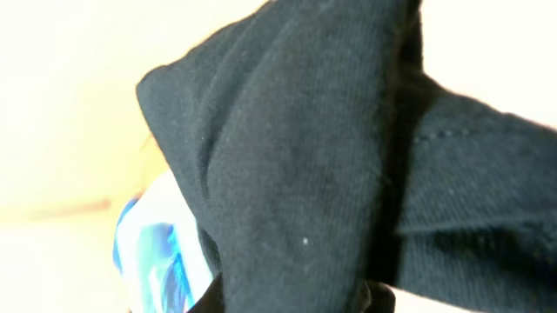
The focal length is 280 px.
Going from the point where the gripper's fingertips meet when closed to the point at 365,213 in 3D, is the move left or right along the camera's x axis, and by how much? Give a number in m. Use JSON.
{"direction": "right", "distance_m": 0.018}

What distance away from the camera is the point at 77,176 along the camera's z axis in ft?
2.769

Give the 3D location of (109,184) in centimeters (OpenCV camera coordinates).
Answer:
(-57.7, 10.2, 97.1)

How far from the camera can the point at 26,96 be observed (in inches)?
20.72

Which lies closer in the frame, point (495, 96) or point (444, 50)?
point (495, 96)

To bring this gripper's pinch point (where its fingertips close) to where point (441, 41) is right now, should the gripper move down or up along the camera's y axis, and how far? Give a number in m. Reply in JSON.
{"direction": "up", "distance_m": 0.138}

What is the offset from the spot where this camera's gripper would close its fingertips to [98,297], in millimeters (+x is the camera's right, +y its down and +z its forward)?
(-549, 407, 771)

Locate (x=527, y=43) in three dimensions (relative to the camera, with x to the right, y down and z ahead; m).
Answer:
(0.191, -0.085, 0.212)

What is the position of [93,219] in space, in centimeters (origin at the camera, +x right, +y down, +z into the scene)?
(-66.4, 23.4, 101.9)

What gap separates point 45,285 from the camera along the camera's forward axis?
809mm

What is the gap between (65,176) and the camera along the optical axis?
821mm

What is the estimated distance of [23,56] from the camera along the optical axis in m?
0.454

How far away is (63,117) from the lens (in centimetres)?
60.8

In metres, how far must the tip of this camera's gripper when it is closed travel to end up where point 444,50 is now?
0.253

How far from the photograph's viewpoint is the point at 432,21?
0.258 meters

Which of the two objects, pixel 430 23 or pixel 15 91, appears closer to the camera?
pixel 430 23

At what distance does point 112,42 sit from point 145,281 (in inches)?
16.53

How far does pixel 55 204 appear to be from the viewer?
0.965 meters

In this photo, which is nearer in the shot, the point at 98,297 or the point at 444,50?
the point at 444,50

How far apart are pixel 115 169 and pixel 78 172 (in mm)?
96

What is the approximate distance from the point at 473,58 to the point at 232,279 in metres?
0.270

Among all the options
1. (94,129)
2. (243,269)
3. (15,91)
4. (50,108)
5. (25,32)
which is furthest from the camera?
(94,129)

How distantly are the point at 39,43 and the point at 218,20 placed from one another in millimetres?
286

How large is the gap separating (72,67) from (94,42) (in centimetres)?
7.3

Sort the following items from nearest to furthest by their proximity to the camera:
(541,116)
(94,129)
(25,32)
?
(541,116), (25,32), (94,129)

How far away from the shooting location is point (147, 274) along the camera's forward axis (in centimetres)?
49.2

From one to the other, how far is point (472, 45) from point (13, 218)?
1.204 meters
